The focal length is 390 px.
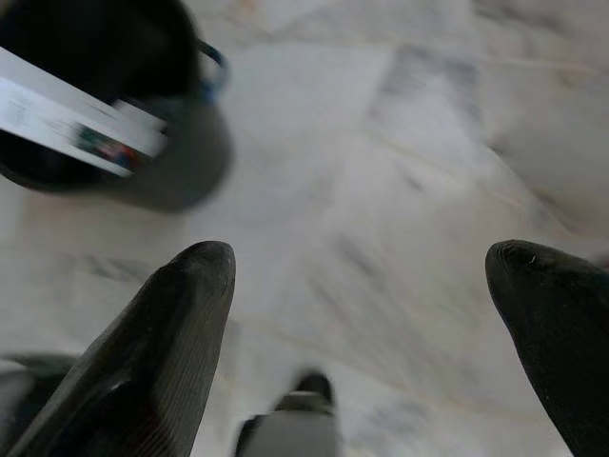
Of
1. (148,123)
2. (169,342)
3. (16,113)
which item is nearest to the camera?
(169,342)

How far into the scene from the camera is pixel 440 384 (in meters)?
0.611

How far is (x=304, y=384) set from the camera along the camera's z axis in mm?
628

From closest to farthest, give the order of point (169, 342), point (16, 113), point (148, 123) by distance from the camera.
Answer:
point (169, 342) < point (16, 113) < point (148, 123)

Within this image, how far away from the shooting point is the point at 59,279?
779 mm

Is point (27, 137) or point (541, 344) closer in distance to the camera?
point (541, 344)

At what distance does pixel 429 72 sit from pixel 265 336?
55.2 centimetres

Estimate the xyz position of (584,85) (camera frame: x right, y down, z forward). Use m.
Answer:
(0.570, -0.277, 0.783)

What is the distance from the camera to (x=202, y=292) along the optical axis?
0.236ft

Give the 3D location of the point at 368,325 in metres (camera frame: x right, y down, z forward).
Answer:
(0.106, 0.170, 0.635)

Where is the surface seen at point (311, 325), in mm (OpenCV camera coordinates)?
(12, 172, 645)

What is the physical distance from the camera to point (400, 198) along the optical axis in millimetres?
663

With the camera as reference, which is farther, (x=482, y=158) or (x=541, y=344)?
(x=482, y=158)

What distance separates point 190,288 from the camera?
0.068 meters

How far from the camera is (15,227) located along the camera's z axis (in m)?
0.809

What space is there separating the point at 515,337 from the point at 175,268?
7.7 centimetres

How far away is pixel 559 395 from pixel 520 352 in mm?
14

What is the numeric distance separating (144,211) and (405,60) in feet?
1.888

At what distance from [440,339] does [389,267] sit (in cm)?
14.0

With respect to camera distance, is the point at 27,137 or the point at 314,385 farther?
the point at 314,385

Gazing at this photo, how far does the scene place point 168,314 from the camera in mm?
63

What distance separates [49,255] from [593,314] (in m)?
0.929

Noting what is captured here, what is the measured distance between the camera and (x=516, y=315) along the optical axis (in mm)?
87
